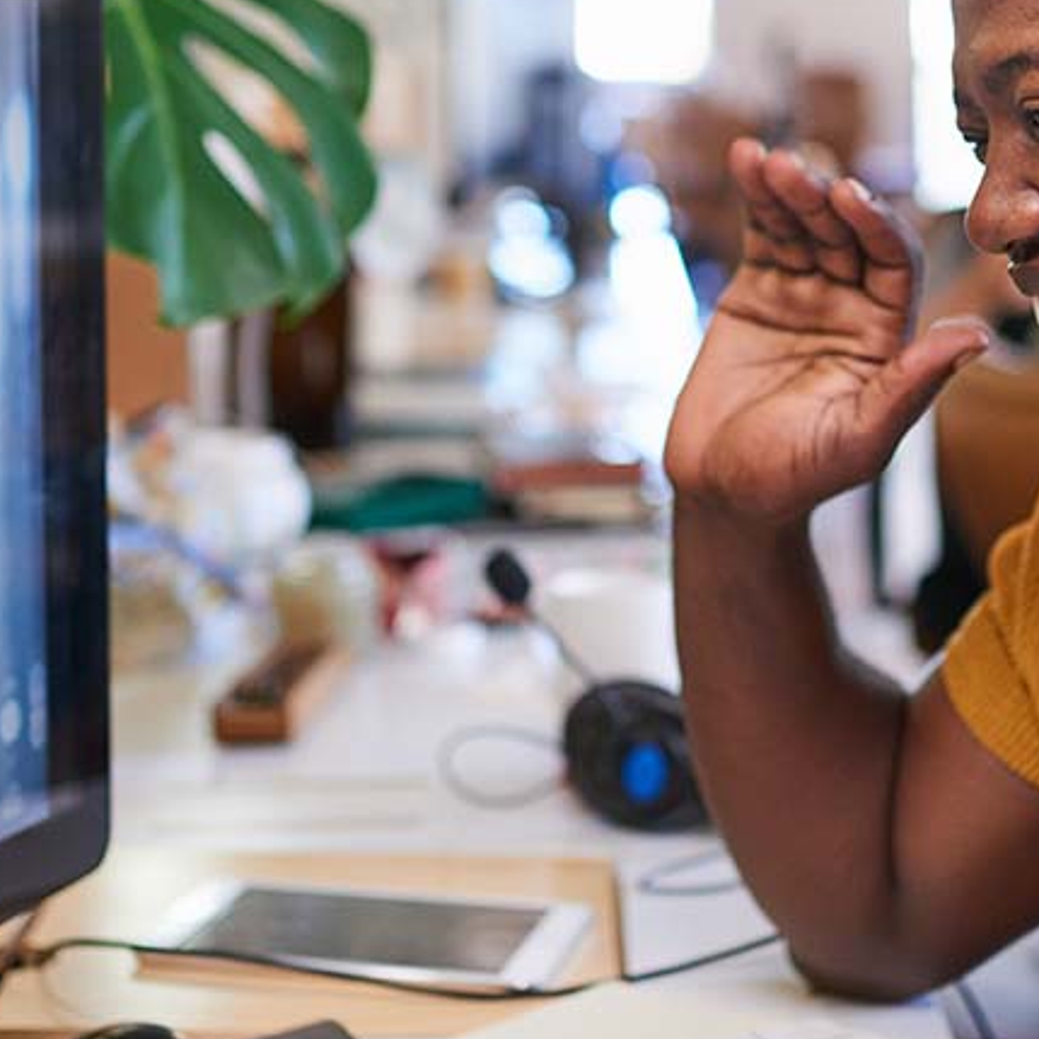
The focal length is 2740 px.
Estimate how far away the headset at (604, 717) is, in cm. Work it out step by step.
Edges: (512, 549), (623, 830)
Actual span ≈ 19.8 cm
Span in pixels = sqrt((623 - 512)^2 + (830 - 549)^2) = 302 px
Distance = focal length * actual span / span in pixels = 2740 * 19.8 / 302 = 179.6 cm
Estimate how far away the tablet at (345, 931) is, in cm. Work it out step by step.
Edges: (161, 923), (577, 953)
Actual span ≈ 24.0 cm
Span in pixels = sqrt((577 - 161)^2 + (953 - 923)^2) = 417 px
Distance = focal length * actual span / span in pixels = 2740 * 24.0 / 417 = 157.7 cm
